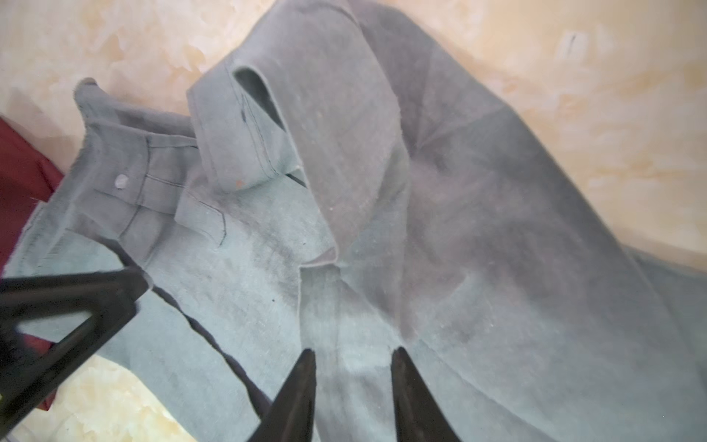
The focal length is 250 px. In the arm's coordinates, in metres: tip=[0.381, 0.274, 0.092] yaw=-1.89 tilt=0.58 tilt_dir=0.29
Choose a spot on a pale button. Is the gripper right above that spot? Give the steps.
Pale button: pixel (122, 181)
Going straight down, the gripper lands at: (385, 306)
Offset right in the image ≈ -0.230 m
Offset up in the image ≈ 0.085 m
Image right, in the arm's axes = (cos(yaw), sin(yaw)) = (cos(-1.89), sin(-1.89)) = (-0.314, -0.949)
Image up, in the arm's axes = (-sin(yaw), cos(yaw)) = (0.949, -0.314)
Move = offset right × image right + offset up × image up = -0.230 × (-0.314, -0.949) + 0.085 × (0.949, -0.314) = (0.153, 0.192) m
Target = tip + move = (0.381, 0.274) + (0.153, 0.192) = (0.534, 0.466) m
Distance to move = √(0.153² + 0.192²) = 0.246 m
Lined up (within 0.02 m)? 0.246 ≥ 0.02, so no
